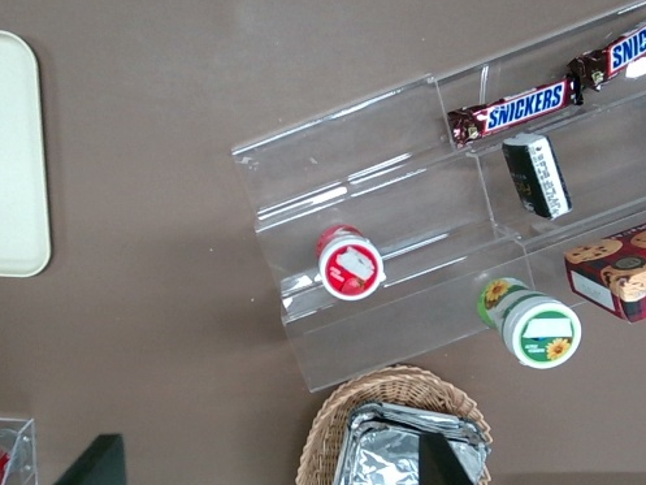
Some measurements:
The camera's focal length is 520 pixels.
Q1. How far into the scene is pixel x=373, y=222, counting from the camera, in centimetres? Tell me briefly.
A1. Looking through the camera, pixel x=373, y=222 is about 58.8 centimetres away.

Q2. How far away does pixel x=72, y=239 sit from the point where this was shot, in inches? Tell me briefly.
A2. The camera is separated from pixel x=72, y=239 by 22.7 inches.

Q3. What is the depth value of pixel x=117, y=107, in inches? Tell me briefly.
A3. Along the camera's viewing axis, pixel x=117, y=107 is 21.6 inches out.

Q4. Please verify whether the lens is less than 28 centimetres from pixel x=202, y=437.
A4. No.

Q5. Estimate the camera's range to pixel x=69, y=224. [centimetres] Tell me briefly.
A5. The z-distance from the camera to pixel x=69, y=224 is 57.3 centimetres.

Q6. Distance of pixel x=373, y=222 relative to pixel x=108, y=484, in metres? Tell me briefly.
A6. Pixel x=108, y=484 and pixel x=373, y=222 sit about 0.483 metres from each other.

